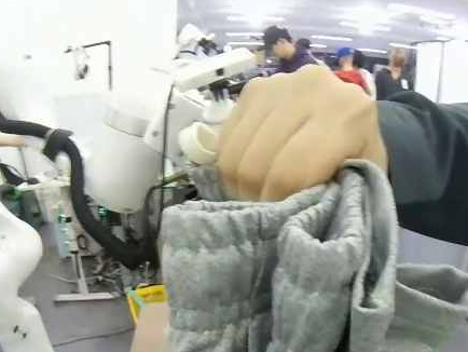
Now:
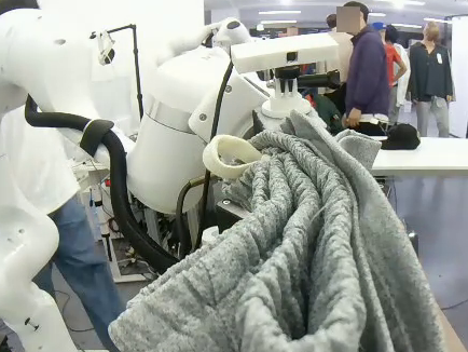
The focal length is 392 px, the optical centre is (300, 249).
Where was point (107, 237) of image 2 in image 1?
[76, 253]
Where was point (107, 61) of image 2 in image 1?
[81, 76]
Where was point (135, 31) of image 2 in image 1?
[110, 48]
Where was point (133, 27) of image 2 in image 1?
[108, 43]
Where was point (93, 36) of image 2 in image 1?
[68, 50]
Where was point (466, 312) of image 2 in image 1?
hidden
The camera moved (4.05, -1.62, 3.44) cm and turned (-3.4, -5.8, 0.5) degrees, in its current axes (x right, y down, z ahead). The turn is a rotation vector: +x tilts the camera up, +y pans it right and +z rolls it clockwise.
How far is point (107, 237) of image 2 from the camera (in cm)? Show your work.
Match in image 1: (76, 253)
Lens distortion: too large to triangulate
Depth by eye ≈ 234.1 cm
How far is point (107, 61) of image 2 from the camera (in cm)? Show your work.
Match in image 1: (81, 76)
Lens distortion: too large to triangulate
Depth by eye ≈ 198.7 cm
